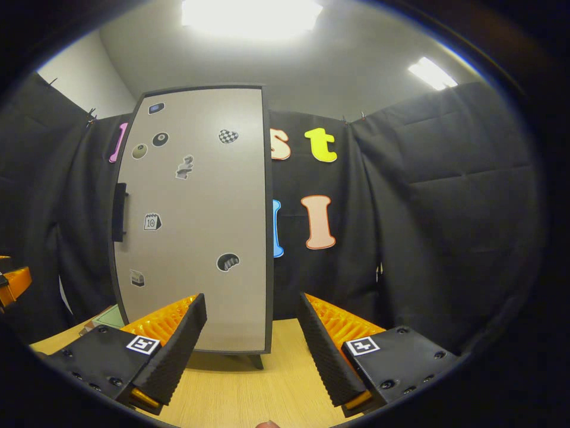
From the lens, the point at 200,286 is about 34.4 cm away.
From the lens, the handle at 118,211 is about 28.1 cm away.
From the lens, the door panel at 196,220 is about 35.6 cm away.
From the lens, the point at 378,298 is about 87.2 cm away.
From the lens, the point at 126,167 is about 32.0 cm away.
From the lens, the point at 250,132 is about 40.0 cm away.
